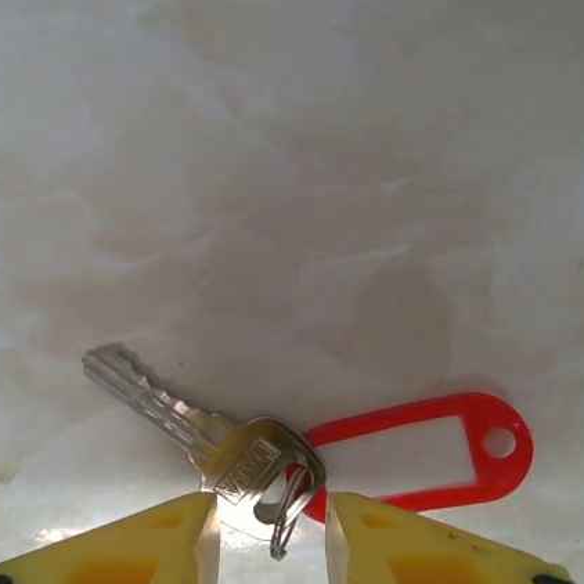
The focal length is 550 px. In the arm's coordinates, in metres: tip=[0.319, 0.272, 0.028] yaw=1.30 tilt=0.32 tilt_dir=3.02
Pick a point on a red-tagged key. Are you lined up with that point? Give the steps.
Red-tagged key: at (190, 421)
Spot straight below the gripper: (277, 475)
Gap right in the image ≈ -0.018 m
Gap up in the image ≈ 0.010 m
Image right, in the arm's axes = (cos(yaw), sin(yaw)) = (cos(1.30), sin(1.30)) = (0.267, 0.964)
Image up, in the arm's axes = (-sin(yaw), cos(yaw)) = (-0.964, 0.267)
Move = gap right × image right + gap up × image up = -0.018 × (0.267, 0.964) + 0.010 × (-0.964, 0.267) = (-0.014, -0.015) m
New position = tip + move = (0.319, 0.272) + (-0.014, -0.015) = (0.305, 0.257) m
Distance to move = √((-0.014)² + (-0.015)²) = 0.021 m
Lined up (within 0.02 m)? 0.021 ≥ 0.02, so no
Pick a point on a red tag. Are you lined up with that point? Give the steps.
Red tag: at (425, 453)
Spot straight below the gripper: (277, 475)
Gap right in the image ≈ 0.030 m
Gap up in the image ≈ 0.003 m
Image right, in the arm's axes = (cos(yaw), sin(yaw)) = (cos(1.30), sin(1.30)) = (0.267, 0.964)
Image up, in the arm's axes = (-sin(yaw), cos(yaw)) = (-0.964, 0.267)
Move = gap right × image right + gap up × image up = 0.030 × (0.267, 0.964) + 0.003 × (-0.964, 0.267) = (0.005, 0.030) m
New position = tip + move = (0.319, 0.272) + (0.005, 0.030) = (0.324, 0.302) m
Distance to move = √(0.005² + 0.030²) = 0.030 m
Lined up (within 0.02 m)? 0.030 ≥ 0.02, so no
